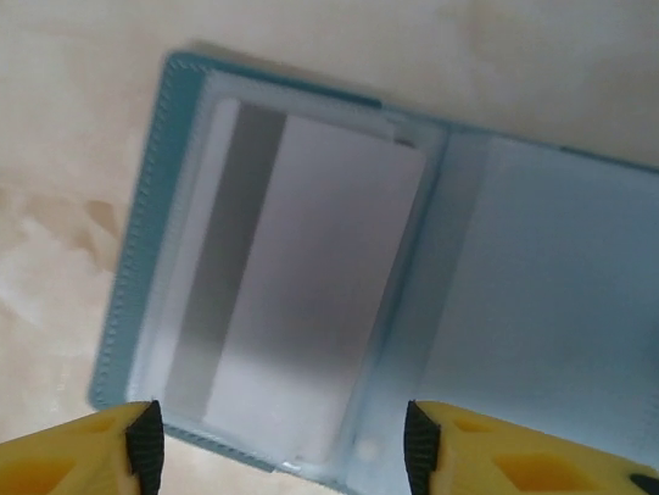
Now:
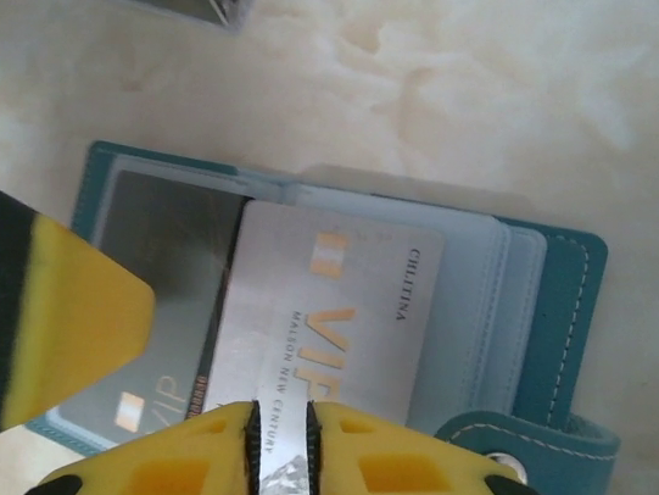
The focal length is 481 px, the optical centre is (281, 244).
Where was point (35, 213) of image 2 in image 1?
moved
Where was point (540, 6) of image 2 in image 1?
out of view
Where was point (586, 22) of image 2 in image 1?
out of view
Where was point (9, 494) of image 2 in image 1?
hidden
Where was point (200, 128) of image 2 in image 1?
[214, 33]
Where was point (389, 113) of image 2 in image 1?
[458, 19]
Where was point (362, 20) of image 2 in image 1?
out of view
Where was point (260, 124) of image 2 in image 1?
[295, 30]
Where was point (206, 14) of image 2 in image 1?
out of view
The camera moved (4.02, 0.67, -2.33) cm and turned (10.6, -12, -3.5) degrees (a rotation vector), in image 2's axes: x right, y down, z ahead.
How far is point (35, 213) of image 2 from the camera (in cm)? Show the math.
Match in image 1: it moved, so can't triangulate
Depth ≈ 7.9 cm
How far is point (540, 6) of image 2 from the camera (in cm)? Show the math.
Match in image 1: out of view, so can't triangulate
Depth ≈ 12.4 cm
